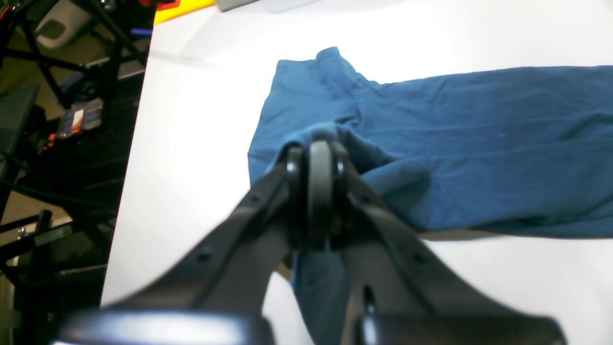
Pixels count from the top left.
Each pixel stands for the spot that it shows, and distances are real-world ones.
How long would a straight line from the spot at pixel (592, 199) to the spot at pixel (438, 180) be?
~14.4 cm
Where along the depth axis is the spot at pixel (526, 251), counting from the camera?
~25.8 cm
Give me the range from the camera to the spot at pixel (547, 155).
~28.0 cm
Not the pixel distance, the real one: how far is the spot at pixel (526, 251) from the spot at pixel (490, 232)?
~3.5 cm
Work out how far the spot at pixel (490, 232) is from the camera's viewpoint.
~27.3 cm
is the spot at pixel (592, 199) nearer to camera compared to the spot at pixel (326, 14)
yes
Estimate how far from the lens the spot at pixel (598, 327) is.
~22.1 cm
